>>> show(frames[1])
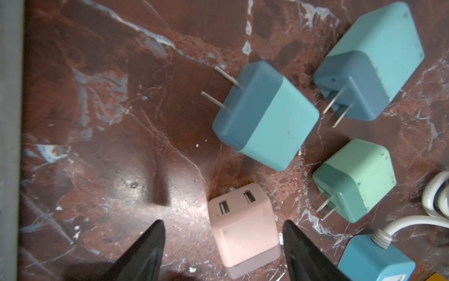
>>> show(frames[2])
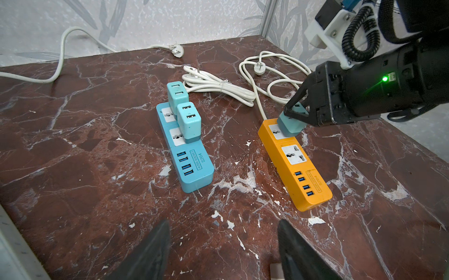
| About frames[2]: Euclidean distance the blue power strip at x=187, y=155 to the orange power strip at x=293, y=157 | 0.176 metres |
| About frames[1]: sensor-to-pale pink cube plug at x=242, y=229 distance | 0.096 metres |
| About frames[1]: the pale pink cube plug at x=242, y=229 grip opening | 0.040 metres |
